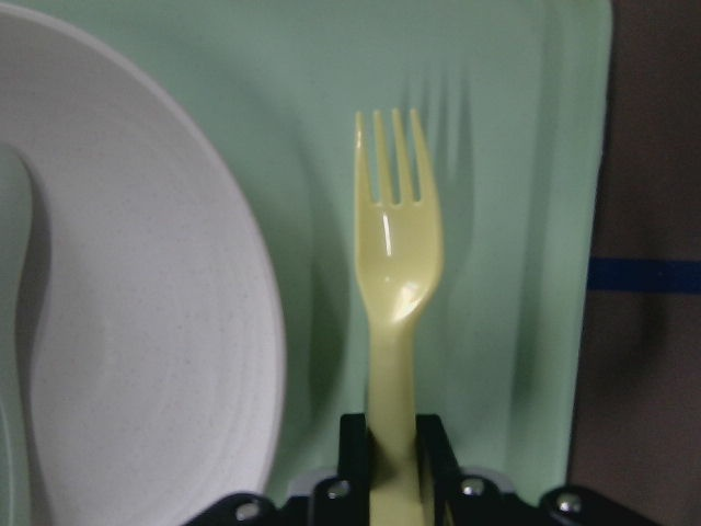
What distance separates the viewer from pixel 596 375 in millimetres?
157

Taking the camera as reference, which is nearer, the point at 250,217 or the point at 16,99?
the point at 250,217

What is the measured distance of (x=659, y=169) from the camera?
0.150 metres

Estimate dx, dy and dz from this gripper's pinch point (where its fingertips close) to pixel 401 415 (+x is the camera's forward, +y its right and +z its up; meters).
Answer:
(-0.011, 0.002, 0.013)

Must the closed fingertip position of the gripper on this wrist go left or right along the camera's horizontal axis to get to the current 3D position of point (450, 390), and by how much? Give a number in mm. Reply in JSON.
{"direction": "right", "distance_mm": 19}

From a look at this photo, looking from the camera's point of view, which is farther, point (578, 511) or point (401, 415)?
point (401, 415)

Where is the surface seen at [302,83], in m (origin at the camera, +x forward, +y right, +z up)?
(0.158, -0.015, 0.056)

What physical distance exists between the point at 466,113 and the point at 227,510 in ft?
0.406

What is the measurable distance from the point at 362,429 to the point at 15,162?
0.135 m

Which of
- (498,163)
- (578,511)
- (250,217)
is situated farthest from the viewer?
(498,163)

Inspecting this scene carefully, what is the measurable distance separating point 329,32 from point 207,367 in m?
0.112

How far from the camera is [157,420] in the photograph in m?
0.168

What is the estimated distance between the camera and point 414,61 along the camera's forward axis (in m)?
0.154

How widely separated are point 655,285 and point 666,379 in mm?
29

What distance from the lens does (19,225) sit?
15.7cm

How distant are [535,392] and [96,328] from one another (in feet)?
0.464

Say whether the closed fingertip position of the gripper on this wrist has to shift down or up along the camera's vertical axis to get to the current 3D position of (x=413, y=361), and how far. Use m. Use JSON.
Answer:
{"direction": "up", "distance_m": 0.029}

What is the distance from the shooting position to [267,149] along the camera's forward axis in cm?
16.0

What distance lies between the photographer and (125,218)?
6.31 inches

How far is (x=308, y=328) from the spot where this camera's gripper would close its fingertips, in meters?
0.046

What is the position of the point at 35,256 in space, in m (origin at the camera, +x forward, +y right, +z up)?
(0.162, -0.101, 0.003)

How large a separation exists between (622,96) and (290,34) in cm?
10.1

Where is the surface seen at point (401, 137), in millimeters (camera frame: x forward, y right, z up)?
(152, 15, 38)

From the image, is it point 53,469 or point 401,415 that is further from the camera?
point 53,469

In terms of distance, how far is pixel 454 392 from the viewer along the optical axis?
0.160 m

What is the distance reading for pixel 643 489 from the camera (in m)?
0.158

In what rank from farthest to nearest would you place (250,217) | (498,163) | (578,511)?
(498,163)
(250,217)
(578,511)
